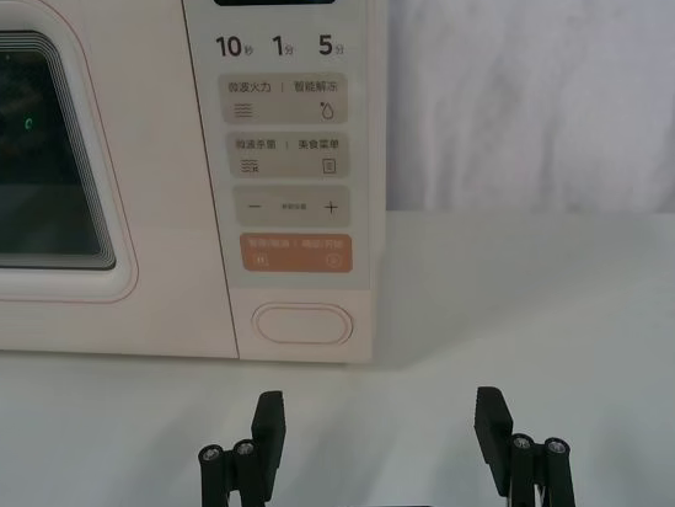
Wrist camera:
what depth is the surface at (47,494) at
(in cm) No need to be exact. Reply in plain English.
From where the picture was taken, the surface at (47,494) is about 24 cm away.
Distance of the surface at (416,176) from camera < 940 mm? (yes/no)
yes
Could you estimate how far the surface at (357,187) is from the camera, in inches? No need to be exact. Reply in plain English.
The surface at (357,187) lies at roughly 9 in from the camera.
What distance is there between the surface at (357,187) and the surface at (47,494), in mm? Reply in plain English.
The Euclidean distance from the surface at (357,187) to the surface at (47,494) measures 208 mm.
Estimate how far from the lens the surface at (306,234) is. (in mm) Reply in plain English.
The distance between the lens and the surface at (306,234) is 249 mm.
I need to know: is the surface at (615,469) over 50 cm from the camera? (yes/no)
no
